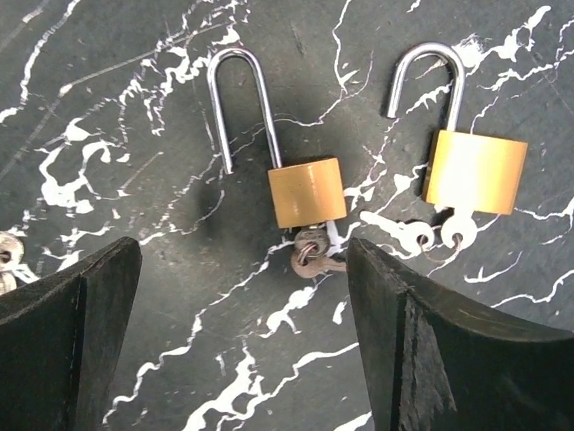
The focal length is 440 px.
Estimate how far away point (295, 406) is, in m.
0.215
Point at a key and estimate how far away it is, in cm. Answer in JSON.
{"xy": [320, 265], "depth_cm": 19.8}
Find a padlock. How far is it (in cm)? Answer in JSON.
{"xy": [305, 185], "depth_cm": 18.1}
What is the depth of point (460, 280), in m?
0.199
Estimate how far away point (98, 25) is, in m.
0.186
